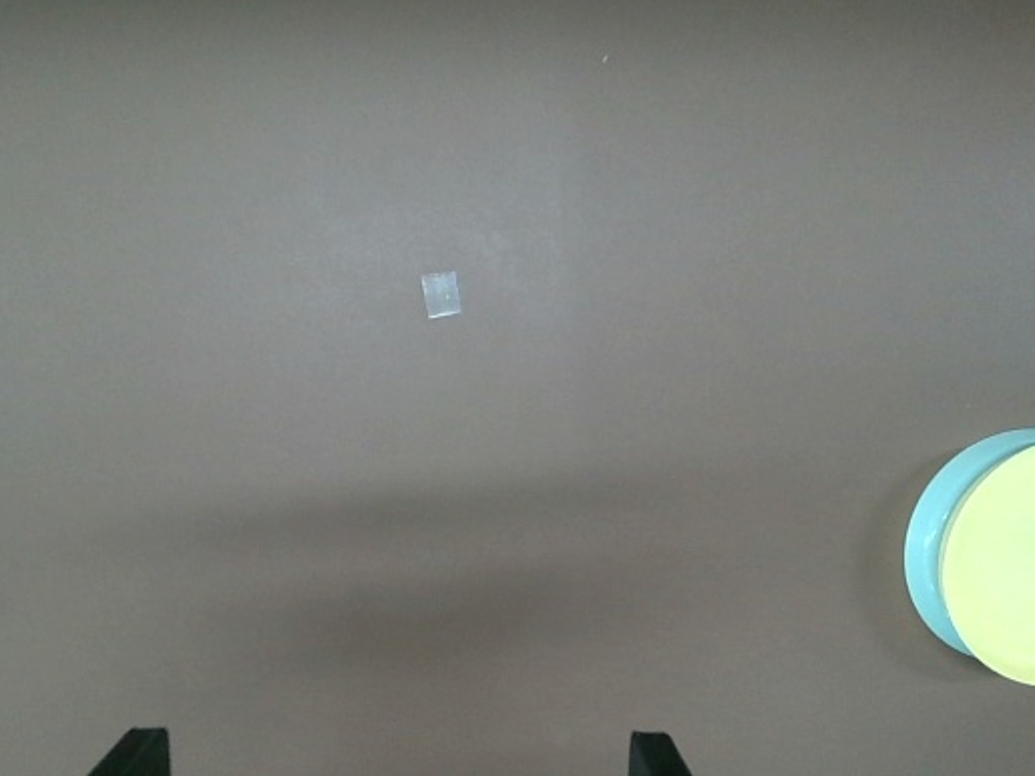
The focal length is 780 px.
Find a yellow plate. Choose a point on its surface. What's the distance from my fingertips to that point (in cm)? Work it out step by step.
Where the fingertips would meet: pixel (401, 749), depth ≈ 16.4 cm
Yellow plate: pixel (1027, 563), depth ≈ 56.3 cm
Forward = object depth - fingertip depth = 56.3 - 16.4 = 39.9 cm
Right of the fingertips ≈ 43.2 cm
Down from the fingertips ≈ 1.7 cm
Distance = √(forward² + right² + down²) = √(39.9² + 43.2² + 1.7²) = 58.8 cm
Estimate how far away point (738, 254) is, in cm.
55.0
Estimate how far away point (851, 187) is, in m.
0.547
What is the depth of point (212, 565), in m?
0.567
